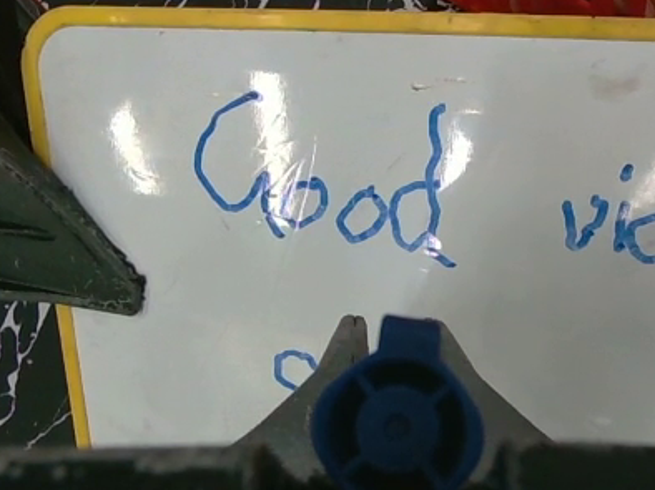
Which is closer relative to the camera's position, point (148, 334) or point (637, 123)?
point (637, 123)

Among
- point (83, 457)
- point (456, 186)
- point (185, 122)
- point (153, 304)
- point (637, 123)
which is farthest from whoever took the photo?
point (153, 304)

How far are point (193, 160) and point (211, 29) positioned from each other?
4.1cm

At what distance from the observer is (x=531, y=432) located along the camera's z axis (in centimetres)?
8.4

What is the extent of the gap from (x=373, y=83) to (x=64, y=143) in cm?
10.7

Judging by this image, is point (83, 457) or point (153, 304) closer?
point (83, 457)

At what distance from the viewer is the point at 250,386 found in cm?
22.9

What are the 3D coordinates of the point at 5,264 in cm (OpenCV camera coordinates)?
(-10.6, 0.7, 23.0)

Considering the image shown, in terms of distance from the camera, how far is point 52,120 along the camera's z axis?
225 mm

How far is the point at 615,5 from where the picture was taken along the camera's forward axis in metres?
0.256

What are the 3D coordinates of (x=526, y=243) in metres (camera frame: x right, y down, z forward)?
(0.058, 0.000, 0.185)

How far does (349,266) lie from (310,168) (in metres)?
0.033

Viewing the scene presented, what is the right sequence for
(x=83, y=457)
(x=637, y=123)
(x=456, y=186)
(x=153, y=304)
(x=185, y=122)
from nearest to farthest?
1. (x=83, y=457)
2. (x=637, y=123)
3. (x=456, y=186)
4. (x=185, y=122)
5. (x=153, y=304)

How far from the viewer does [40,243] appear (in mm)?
225

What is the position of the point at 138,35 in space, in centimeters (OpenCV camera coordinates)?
(-5.7, -6.4, 20.6)

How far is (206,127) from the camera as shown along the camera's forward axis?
0.681 ft

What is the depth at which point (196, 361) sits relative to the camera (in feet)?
0.766

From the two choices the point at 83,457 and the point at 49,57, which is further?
the point at 49,57

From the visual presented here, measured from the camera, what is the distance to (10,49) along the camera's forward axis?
237 mm

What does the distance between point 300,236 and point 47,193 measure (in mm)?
83

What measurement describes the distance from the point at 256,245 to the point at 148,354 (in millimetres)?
62

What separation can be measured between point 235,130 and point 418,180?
0.059 meters

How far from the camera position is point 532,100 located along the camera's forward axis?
17.3 centimetres
